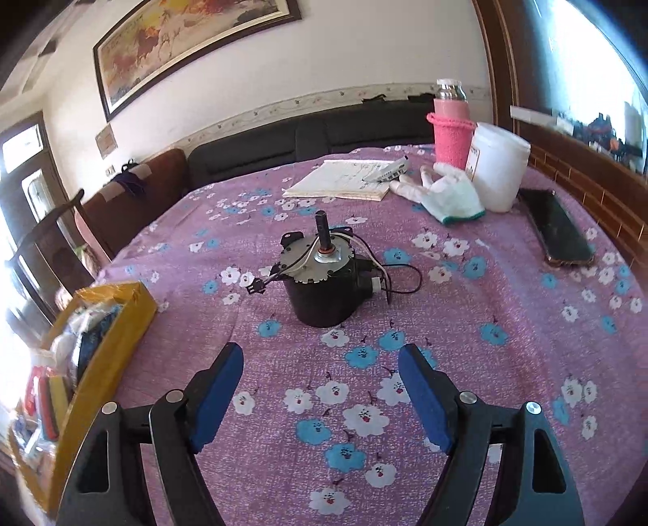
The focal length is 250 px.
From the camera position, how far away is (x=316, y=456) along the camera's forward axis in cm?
12.2

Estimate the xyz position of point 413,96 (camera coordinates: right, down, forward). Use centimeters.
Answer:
(57.5, -113.2, 114.9)

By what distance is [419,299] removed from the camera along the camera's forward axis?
0.198m

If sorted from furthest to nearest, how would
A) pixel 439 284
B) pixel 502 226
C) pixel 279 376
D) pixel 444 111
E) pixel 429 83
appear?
pixel 429 83 > pixel 444 111 > pixel 502 226 > pixel 439 284 > pixel 279 376

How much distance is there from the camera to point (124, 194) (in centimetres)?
105.8

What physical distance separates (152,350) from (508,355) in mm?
323

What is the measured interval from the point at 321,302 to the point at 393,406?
0.293ft

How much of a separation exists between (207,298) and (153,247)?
0.286 metres

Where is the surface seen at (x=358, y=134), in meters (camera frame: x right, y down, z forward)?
(0.219, -0.831, 1.236)

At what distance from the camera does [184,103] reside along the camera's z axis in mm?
1328

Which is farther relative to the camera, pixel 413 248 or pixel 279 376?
pixel 413 248

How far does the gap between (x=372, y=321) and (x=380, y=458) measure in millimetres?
106

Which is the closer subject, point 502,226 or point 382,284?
point 382,284

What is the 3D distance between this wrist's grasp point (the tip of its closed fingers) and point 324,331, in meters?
0.067

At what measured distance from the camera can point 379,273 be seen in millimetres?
208

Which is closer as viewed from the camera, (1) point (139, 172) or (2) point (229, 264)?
(2) point (229, 264)

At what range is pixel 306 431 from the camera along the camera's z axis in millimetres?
135

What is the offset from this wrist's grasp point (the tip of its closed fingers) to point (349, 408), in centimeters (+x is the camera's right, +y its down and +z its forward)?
(1.8, 4.6, 1.4)

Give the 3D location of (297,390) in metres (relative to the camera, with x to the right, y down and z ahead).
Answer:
(-0.016, 0.077, 0.160)

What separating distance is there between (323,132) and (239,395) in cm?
144.3

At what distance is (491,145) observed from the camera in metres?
0.219

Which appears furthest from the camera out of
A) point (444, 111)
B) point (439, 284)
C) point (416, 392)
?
point (444, 111)

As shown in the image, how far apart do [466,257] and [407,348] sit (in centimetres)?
16.1

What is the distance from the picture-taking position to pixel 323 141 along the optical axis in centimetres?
127.3

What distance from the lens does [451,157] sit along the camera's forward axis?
0.374 meters

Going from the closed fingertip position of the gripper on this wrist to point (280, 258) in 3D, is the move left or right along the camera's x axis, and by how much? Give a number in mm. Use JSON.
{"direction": "left", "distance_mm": 32}

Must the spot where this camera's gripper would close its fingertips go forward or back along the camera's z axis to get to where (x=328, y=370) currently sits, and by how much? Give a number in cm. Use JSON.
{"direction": "forward", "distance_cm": 3.8}
